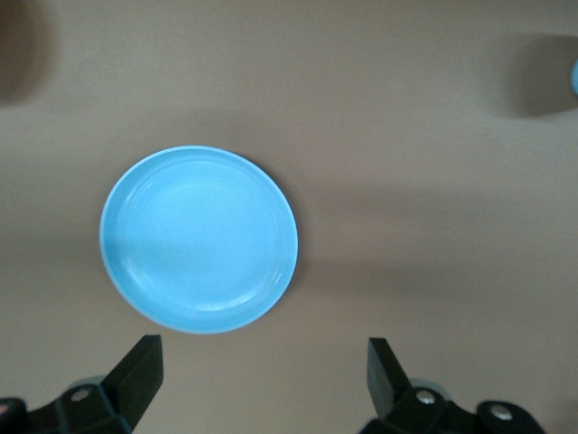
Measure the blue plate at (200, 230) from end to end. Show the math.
Real span ≈ 20.0 cm
Opposite edges: (100, 239), (297, 239)
Span in pixels = 297 - 100 = 197 px
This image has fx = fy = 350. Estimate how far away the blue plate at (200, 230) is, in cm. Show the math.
Depth = focal length × real span / span in pixels = 350 × 20.0 / 197 = 35.5 cm
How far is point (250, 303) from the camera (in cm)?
37.8
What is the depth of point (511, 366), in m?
0.422
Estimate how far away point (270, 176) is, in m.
0.361
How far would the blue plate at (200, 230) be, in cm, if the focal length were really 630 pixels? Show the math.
Depth = focal length × real span / span in pixels = 630 × 20.0 / 197 = 64.0 cm
